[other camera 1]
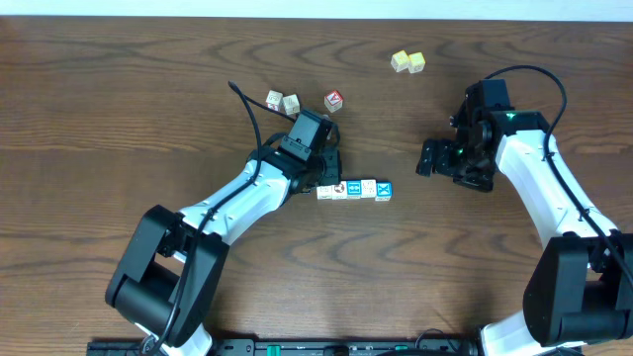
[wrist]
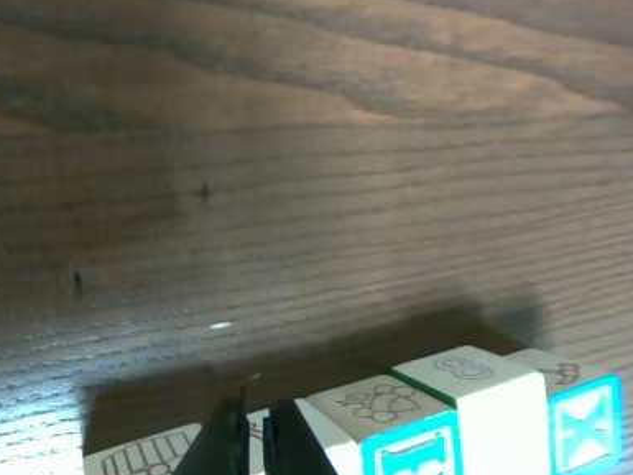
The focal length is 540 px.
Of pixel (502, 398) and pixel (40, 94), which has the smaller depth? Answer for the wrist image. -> Pixel (40, 94)
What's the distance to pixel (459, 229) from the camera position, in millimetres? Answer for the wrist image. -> 180 mm
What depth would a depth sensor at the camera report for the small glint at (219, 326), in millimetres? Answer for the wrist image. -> 142 mm
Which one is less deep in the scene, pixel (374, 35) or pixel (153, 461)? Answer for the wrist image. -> Pixel (153, 461)
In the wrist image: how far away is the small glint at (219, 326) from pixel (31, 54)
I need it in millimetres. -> 81 mm
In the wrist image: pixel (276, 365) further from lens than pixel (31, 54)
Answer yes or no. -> Yes
